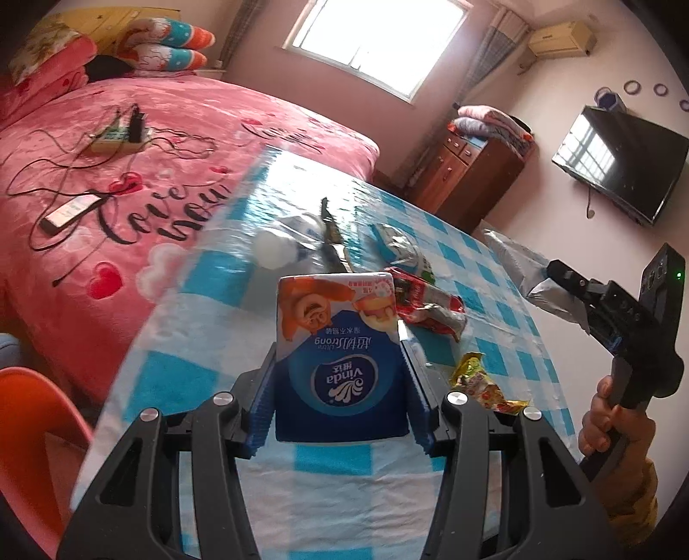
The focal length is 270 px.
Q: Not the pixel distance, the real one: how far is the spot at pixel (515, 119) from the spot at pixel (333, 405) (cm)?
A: approx 200.7cm
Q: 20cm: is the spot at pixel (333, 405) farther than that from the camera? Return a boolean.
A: false
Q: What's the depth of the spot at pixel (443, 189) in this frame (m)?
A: Around 1.621m.
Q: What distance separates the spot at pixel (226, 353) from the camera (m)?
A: Estimated at 0.166m.
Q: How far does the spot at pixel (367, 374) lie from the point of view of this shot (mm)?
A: Roughly 99mm from the viewpoint.
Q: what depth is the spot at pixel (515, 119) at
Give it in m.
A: About 1.240m from the camera.
